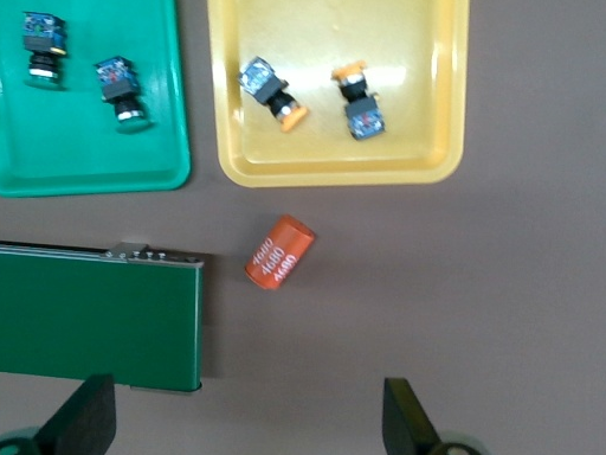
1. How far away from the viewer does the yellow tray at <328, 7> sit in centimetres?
approx. 49 cm
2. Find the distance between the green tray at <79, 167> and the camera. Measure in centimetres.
approx. 54 cm
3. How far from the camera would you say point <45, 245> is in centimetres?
approx. 56 cm
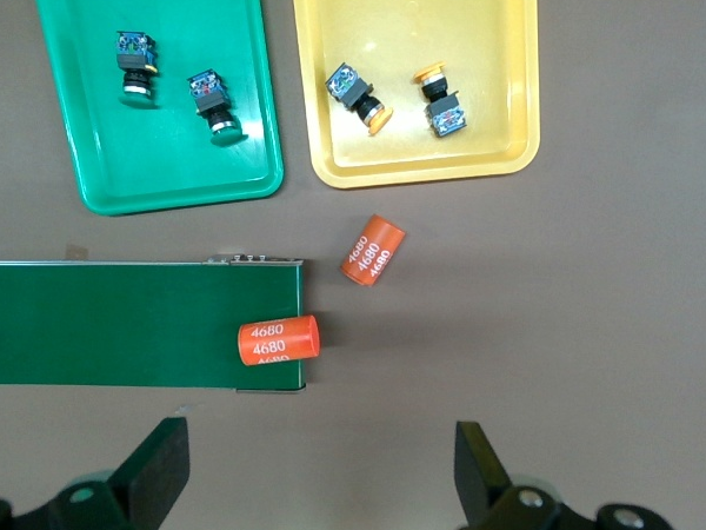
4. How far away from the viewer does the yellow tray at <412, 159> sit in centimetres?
approx. 55 cm
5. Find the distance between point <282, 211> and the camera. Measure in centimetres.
approx. 57 cm
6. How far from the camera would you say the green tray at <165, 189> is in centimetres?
approx. 57 cm
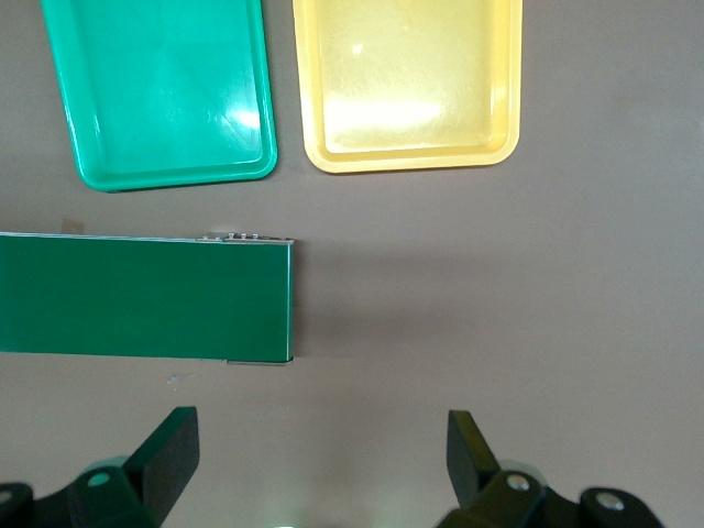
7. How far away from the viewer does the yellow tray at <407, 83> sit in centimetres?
approx. 53 cm
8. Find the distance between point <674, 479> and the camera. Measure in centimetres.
approx. 64 cm
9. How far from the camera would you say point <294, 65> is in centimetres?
approx. 52 cm
